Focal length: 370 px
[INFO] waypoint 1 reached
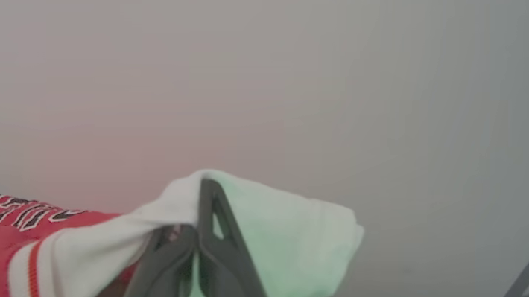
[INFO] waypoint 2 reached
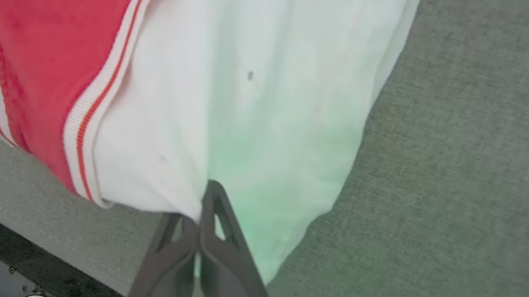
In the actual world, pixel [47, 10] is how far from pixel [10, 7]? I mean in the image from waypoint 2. 19 mm
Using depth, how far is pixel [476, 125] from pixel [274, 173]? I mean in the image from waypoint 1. 166 mm
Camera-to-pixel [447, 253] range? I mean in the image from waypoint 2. 154 mm
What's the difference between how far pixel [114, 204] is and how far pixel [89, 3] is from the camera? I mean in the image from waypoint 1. 104 mm
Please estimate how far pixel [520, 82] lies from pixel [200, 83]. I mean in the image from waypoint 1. 244 mm
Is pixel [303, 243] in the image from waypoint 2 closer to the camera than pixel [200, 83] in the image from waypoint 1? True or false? true
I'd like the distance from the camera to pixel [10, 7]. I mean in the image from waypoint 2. 141 mm
